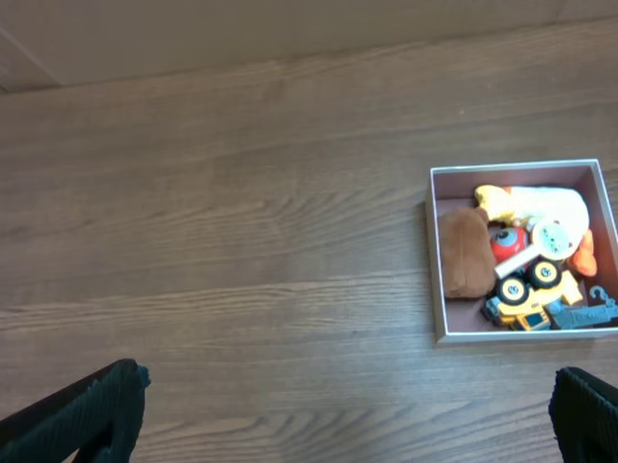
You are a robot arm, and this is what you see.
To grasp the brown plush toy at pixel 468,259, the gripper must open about 5.6 cm.
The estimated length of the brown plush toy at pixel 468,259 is 10.1 cm.
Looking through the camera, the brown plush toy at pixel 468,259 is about 46.1 cm away.
